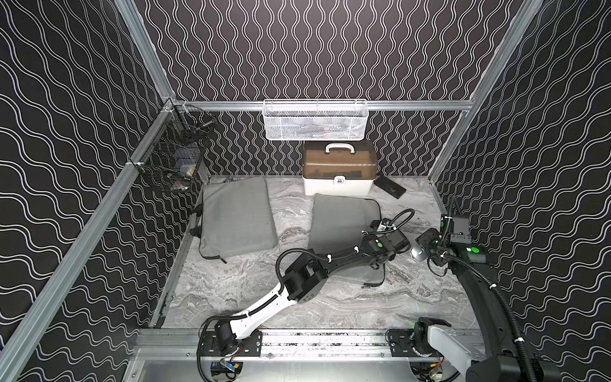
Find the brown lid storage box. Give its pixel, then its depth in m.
(339, 168), 1.129 m
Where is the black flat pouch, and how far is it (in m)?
(391, 188), 1.155 m
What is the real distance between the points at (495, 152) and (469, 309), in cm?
56.1
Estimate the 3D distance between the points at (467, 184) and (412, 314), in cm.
59.0
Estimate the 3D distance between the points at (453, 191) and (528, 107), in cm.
44.0
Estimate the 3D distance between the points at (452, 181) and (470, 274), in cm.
73.9
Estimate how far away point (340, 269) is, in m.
0.64
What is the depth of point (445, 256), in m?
0.56
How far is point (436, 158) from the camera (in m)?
1.18
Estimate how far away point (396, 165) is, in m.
1.22
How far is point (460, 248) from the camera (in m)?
0.55
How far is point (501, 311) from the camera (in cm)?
44.5
